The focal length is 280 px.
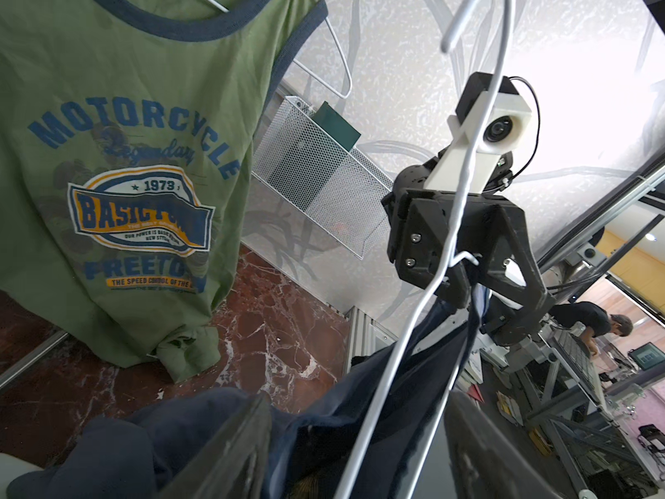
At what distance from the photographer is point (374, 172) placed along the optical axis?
0.68m

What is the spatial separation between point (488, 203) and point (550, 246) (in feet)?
2.26

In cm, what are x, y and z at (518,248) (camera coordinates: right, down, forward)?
(13.7, -0.1, 19.3)

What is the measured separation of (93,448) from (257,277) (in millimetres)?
450

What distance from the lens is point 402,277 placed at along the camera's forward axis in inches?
9.10

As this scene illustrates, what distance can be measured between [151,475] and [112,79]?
387mm

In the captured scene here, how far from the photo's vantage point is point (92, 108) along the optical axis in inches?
12.56

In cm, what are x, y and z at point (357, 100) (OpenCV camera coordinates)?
(6.2, -33.2, 66.0)

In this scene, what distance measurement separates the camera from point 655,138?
0.58 metres

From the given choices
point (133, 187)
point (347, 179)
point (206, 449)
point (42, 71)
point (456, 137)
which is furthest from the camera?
point (347, 179)

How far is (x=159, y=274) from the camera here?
1.424ft

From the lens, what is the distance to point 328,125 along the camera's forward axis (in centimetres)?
64.1

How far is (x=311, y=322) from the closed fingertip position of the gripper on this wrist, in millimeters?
664

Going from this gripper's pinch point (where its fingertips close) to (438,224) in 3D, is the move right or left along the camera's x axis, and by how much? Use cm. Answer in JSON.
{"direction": "right", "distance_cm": 6.9}

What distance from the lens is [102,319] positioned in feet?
1.42

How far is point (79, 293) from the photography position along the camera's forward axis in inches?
16.51

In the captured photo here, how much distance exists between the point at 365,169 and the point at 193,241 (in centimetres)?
42.1

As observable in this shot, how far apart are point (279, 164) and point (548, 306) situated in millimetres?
569

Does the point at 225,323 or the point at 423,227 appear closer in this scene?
the point at 423,227

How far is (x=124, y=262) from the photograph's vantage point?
0.42 meters

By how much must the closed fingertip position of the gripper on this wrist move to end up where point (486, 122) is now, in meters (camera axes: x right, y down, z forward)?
(0.092, -0.127, 0.078)

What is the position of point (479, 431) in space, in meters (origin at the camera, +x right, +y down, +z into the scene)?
(0.039, 0.044, 0.070)

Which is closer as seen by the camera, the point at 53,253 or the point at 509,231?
the point at 509,231

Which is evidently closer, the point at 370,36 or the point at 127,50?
the point at 127,50

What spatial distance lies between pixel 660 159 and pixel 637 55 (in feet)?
0.75

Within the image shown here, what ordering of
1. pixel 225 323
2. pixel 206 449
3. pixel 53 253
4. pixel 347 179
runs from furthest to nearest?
pixel 347 179 > pixel 225 323 > pixel 53 253 > pixel 206 449

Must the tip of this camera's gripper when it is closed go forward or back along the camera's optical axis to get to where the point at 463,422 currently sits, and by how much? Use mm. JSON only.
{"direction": "back", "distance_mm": 19}
